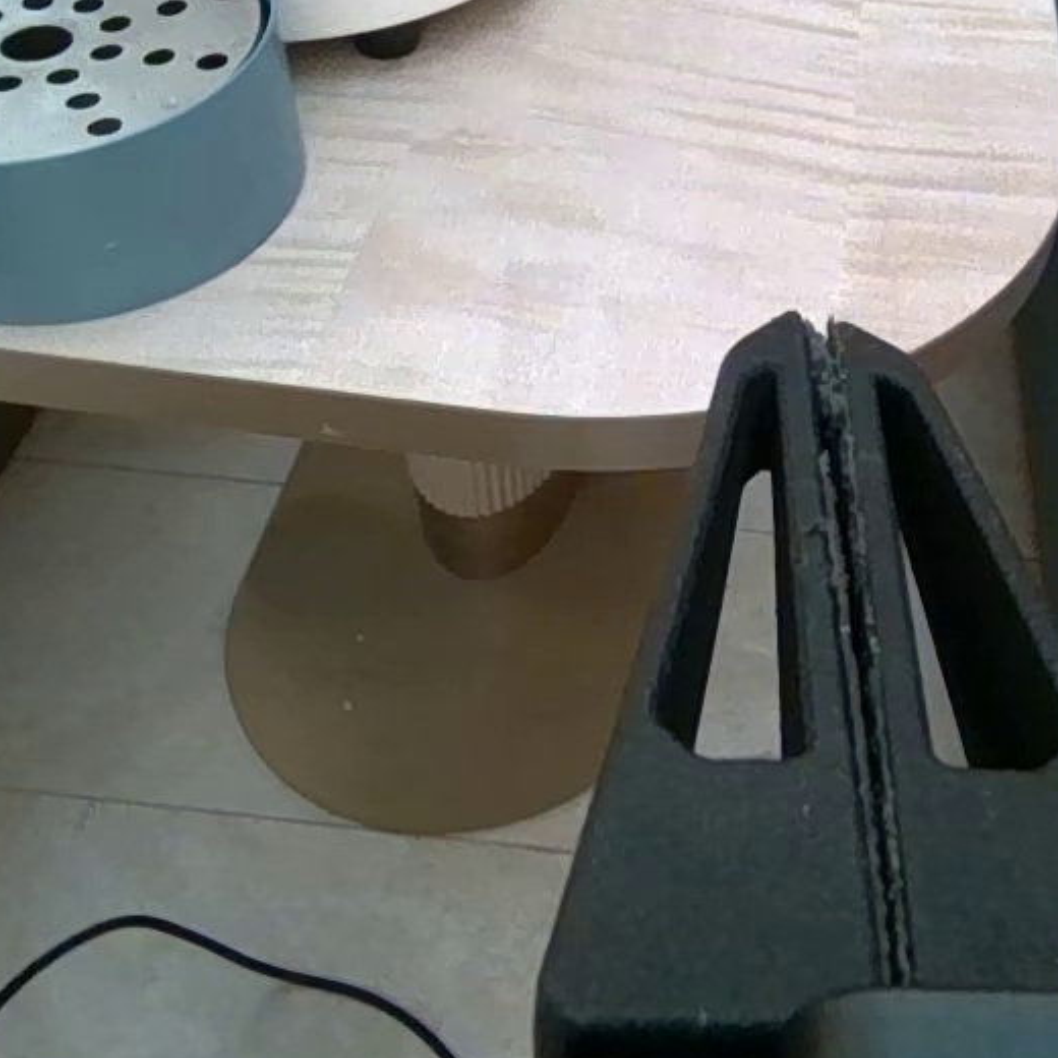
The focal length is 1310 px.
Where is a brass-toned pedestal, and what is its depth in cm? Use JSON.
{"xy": [383, 662], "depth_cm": 111.9}
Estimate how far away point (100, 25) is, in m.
0.346
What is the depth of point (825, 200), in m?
0.379
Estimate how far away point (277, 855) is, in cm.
100.0
